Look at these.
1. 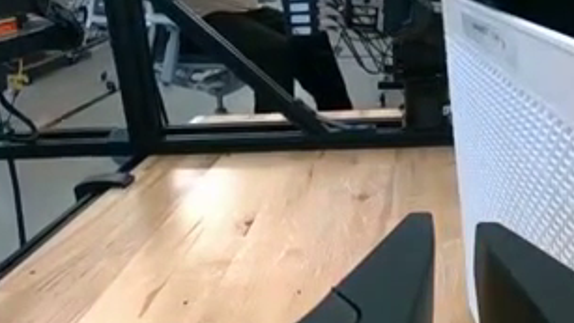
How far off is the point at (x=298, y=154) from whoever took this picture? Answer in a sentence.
It's about 768 mm away.
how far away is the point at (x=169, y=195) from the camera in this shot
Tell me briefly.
Somewhere near 684 mm.
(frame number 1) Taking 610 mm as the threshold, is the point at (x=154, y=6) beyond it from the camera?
yes
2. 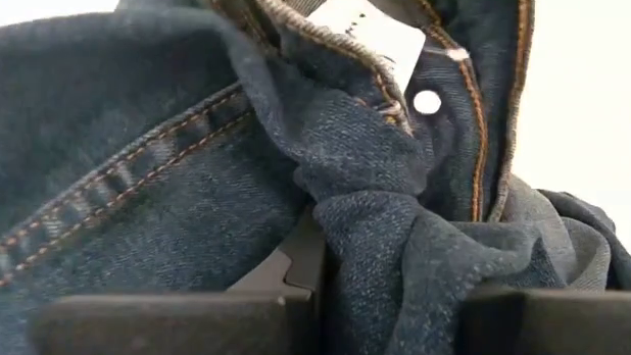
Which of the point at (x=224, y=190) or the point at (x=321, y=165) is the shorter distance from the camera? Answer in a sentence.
The point at (x=321, y=165) is in front.
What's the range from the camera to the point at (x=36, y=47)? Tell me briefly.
About 103 mm from the camera.
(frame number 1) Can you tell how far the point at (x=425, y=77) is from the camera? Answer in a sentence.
That's 729 mm.
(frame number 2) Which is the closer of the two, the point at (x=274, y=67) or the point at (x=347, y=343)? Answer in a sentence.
It's the point at (x=347, y=343).
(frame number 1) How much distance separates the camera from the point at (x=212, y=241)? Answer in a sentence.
It's 562 mm away.
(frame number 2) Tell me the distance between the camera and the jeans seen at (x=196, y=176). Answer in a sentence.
It's roughly 110 mm from the lens.
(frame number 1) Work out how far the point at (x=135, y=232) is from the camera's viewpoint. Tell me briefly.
Somewhere near 599 mm.
